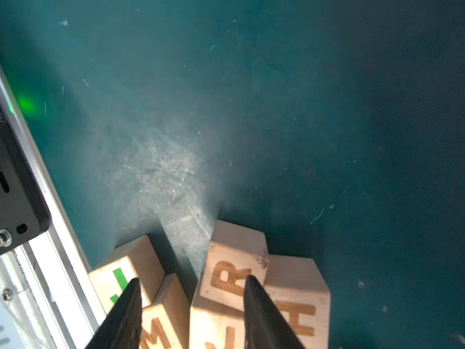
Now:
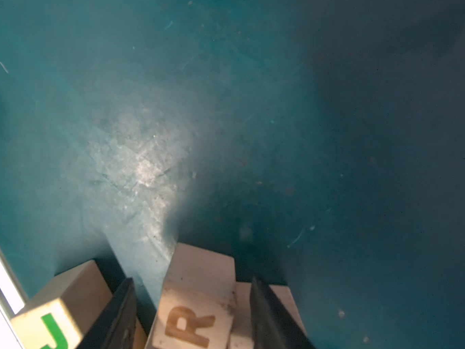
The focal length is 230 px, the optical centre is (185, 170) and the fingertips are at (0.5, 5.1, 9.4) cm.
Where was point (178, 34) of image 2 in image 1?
[219, 54]
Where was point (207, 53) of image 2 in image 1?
[241, 67]
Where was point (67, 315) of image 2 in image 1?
[132, 270]
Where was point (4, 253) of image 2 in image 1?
[75, 230]
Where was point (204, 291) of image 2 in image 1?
[242, 249]
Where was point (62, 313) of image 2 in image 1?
[129, 268]
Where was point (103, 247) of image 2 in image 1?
[154, 224]
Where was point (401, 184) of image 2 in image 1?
[407, 167]
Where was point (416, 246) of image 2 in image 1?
[425, 222]
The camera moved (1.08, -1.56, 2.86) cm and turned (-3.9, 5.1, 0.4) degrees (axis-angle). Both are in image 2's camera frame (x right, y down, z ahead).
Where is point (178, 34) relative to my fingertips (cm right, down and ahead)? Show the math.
In image 1: (219, 54)
Lens distortion: small
With the camera's turn undone = (219, 54) rotated by (3.9, -5.1, -0.4) degrees = (198, 35)
Disparity in x = 198 − 178 = 20 px
Pixels from centre = 198 − 185 = 13 px
Depth = (focal length × move right − pixels from centre × move ahead) ÷ disparity = (230 × 1.08 − 13 × 2.86) ÷ 20 = (248.4 − 37.18) ÷ 20 = 211.22 ÷ 20 = 10.6 cm
Right of the camera ≈ -0.3 cm
Down from the camera ≈ -5.8 cm
Offset = (right, down, depth) − fingertips = (-0.3, -5.8, 10.6) − (0.5, 5.1, 9.4) = (-0.8, -10.9, 1.2) cm
Between the fingers? no
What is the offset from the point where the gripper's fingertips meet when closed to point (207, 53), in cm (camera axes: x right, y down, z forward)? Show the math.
In image 1: (241, 67)
Lens distortion: small, but non-square pixels can throw off triangulation
Estimated depth ≈ 10.2 cm
Right of the camera ≈ 1.0 cm
Down from the camera ≈ -4.8 cm
Offset = (right, down, depth) − fingertips = (1.0, -4.8, 10.2) − (0.5, 5.1, 9.4) = (0.5, -9.9, 0.8) cm
Between the fingers? no
